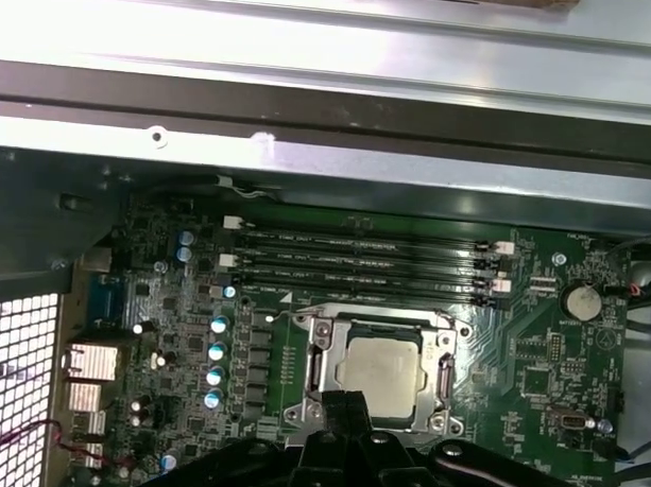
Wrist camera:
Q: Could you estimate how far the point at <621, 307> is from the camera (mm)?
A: 247
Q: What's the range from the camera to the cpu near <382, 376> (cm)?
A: 23.2
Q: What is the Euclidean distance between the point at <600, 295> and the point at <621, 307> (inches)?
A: 0.6
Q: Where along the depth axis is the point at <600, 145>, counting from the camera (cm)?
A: 9.2
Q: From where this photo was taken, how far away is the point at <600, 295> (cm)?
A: 24.6
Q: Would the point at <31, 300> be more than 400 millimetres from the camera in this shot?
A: no
